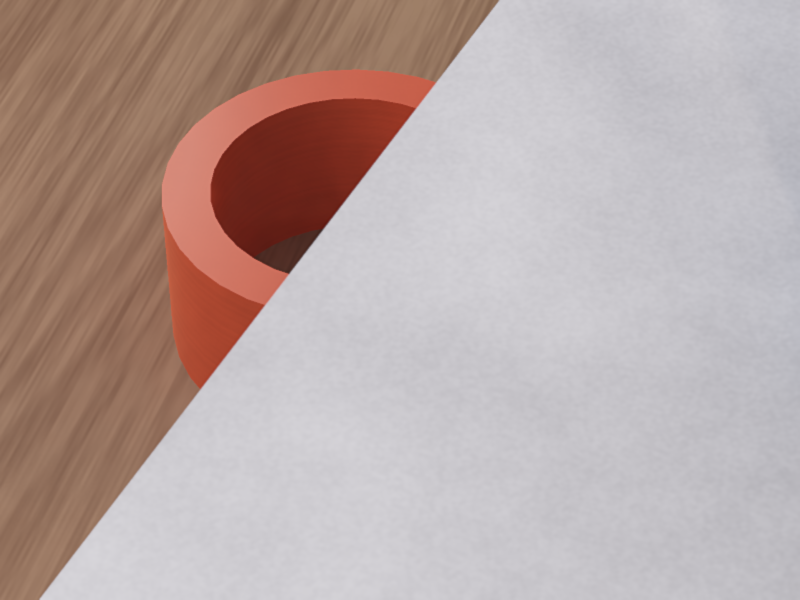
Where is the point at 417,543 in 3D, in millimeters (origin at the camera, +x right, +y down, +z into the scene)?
(2, 27, 262)

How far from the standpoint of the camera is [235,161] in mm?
663

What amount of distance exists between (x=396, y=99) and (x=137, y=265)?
9.0 centimetres

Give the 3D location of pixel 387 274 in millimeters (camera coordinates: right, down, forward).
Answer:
(-2, -3, 294)

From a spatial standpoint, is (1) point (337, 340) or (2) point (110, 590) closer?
(2) point (110, 590)

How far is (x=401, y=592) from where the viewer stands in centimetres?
25.7

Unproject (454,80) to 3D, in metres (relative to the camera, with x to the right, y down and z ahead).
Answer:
(0.007, -0.029, 0.321)

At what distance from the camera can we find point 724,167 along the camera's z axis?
12.14 inches

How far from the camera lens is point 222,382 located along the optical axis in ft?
0.92

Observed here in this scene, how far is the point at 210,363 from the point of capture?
641 mm

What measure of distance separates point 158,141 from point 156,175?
1.6cm

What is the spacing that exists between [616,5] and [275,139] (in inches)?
13.57

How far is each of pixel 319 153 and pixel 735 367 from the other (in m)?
0.41

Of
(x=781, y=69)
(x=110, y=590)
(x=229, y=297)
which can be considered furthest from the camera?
(x=229, y=297)

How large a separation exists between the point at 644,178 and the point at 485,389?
4.3 centimetres

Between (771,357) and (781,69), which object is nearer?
(771,357)

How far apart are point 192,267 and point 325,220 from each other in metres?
0.09

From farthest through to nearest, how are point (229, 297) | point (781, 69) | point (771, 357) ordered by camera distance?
point (229, 297)
point (781, 69)
point (771, 357)

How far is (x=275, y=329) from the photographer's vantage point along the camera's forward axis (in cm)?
28.7

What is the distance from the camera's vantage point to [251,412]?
0.28m

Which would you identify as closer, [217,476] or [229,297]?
[217,476]

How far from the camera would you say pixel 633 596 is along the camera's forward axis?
0.843 feet

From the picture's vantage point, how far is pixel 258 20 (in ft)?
2.55
